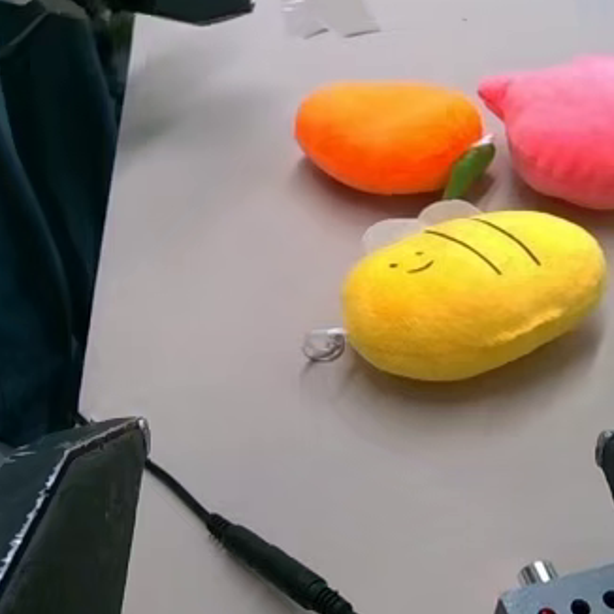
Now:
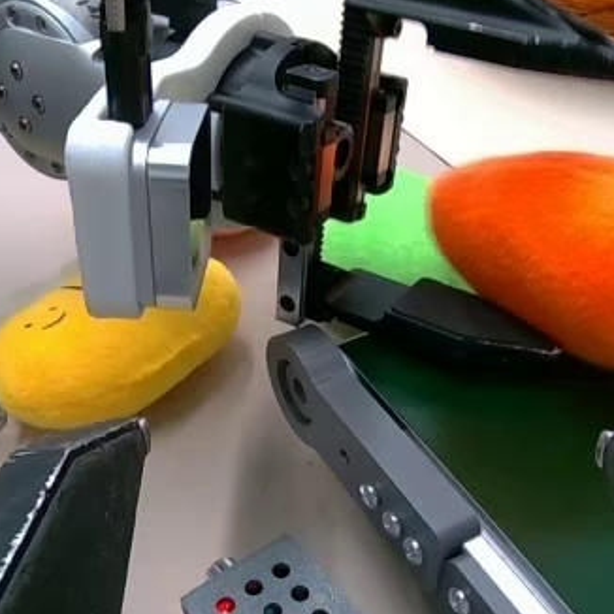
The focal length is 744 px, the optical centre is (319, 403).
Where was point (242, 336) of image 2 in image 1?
[595, 321]
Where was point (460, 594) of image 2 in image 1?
out of view
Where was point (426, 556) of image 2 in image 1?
out of view
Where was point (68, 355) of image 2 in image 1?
[428, 305]
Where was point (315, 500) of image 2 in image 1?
out of view
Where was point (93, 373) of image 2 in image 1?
[447, 330]
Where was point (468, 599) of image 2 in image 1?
out of view
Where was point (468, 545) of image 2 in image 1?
out of view
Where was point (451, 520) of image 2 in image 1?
out of view
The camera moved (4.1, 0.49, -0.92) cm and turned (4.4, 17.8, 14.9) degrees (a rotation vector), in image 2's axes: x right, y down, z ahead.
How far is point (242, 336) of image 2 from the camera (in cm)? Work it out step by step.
Same point in image 1: (595, 321)
Lens distortion: small
Without the rotation = (595, 321) rotated by (-4.4, -17.8, -14.9) degrees = (333, 347)
Shift in x = 333 − 242 = 91 px
Pixels from centre = 333 − 319 = 14 px
Depth = (focal length × move right − pixels from centre × move ahead) / shift = (744 × 4.1 − 14 × (-0.92)) / 91 = (3050.4 − (-12.88)) / 91 = 3063.28 / 91 = 33.7 cm
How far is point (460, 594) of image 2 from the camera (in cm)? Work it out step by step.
Same point in image 1: out of view, so can't triangulate
Depth by eye ≈ 18.8 cm
